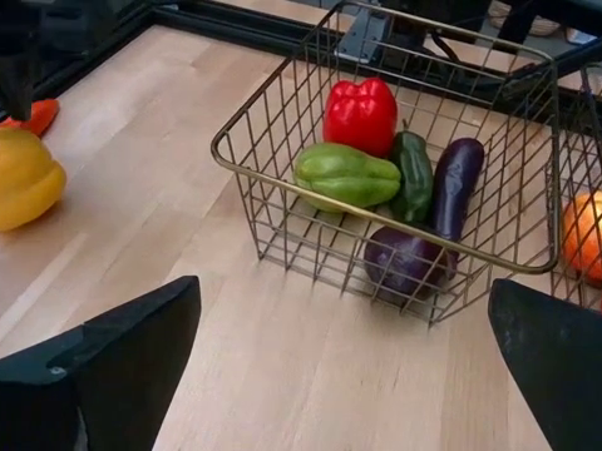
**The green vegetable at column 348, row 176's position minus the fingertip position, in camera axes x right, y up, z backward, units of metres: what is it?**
[0.026, 0.065, -0.242]

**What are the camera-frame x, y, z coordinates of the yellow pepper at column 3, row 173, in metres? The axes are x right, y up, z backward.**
[-0.231, 0.043, -0.306]

